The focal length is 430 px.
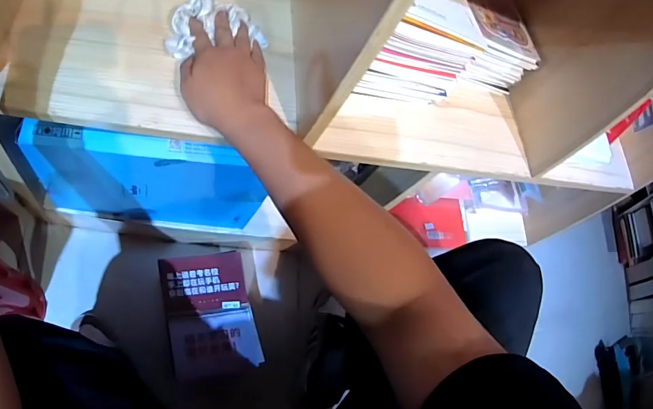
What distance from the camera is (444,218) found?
83.8 centimetres

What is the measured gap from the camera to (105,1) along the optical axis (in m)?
0.455

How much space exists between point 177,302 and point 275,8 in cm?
49.6

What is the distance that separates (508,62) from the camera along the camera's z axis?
605mm

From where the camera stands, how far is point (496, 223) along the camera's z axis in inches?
41.22

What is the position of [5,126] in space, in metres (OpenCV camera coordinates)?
(-0.430, -0.094, 0.450)

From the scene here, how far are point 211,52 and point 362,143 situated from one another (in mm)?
215

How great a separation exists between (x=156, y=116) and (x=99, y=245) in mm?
477

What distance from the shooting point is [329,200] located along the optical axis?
376 millimetres

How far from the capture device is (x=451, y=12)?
45.4 cm

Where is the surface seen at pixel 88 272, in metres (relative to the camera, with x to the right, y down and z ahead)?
(-0.465, 0.153, 0.753)

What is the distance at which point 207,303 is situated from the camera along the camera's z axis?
69.2 cm

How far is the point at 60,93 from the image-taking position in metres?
0.393

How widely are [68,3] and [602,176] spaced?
94.0 centimetres

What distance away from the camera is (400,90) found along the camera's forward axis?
1.800 feet

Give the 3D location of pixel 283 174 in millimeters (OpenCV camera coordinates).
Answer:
(-39, -28, 385)
